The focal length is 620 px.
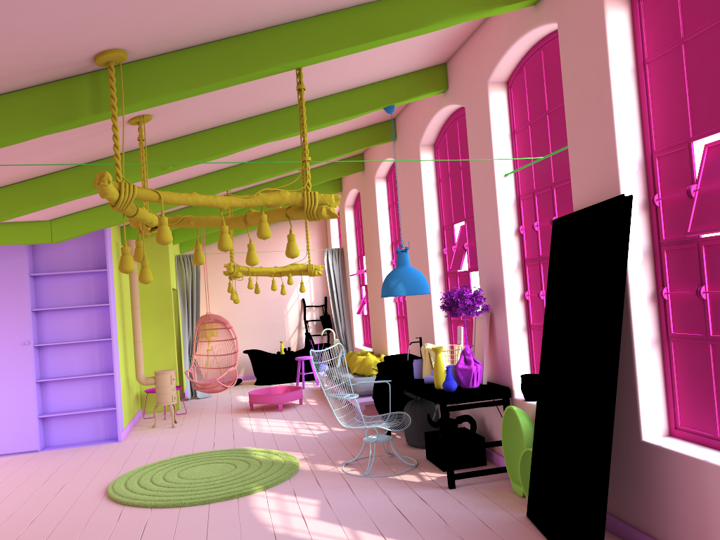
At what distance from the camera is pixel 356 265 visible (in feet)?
41.0

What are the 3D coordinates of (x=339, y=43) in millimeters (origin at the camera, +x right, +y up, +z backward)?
(-138, 1609, -4288)

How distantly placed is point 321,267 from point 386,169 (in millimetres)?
1847

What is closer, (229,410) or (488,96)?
(488,96)

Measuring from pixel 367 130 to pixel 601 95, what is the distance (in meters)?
4.77

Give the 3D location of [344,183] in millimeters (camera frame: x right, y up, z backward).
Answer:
(-313, 1858, -12318)

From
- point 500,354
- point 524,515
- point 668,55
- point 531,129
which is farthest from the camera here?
point 500,354

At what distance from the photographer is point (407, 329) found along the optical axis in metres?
9.50

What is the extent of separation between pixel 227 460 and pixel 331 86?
408cm

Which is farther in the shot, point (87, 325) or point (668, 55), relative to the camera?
point (87, 325)

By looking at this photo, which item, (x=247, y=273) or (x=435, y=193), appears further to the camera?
(x=247, y=273)

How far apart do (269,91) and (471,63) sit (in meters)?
1.97

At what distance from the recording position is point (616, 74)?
3.96 meters

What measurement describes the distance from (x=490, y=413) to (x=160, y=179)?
4.64 meters

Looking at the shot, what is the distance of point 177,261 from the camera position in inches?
480

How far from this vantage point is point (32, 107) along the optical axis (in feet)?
12.6

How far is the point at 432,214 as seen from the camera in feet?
25.2

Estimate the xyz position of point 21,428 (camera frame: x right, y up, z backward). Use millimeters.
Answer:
(-4423, -1977, -8145)

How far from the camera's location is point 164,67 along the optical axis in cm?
403

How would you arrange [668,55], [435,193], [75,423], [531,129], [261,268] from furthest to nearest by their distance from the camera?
[261,268]
[75,423]
[435,193]
[531,129]
[668,55]

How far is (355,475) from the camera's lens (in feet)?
19.7

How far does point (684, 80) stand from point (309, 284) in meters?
11.4

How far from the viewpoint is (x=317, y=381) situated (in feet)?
40.7
